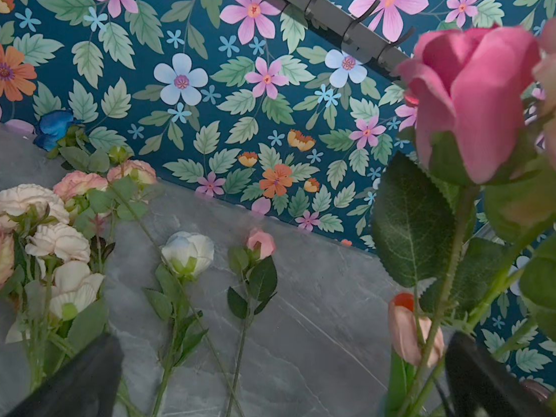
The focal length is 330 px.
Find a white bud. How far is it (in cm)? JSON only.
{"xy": [188, 252], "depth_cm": 47.6}
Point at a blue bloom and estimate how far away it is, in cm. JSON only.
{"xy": [53, 127], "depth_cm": 49.9}
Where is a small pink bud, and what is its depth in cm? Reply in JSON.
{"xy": [260, 244], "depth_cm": 57.8}
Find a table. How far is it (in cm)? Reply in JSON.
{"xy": [319, 325], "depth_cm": 57.5}
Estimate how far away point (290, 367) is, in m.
0.486
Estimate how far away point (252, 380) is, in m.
0.440
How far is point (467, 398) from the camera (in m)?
0.084
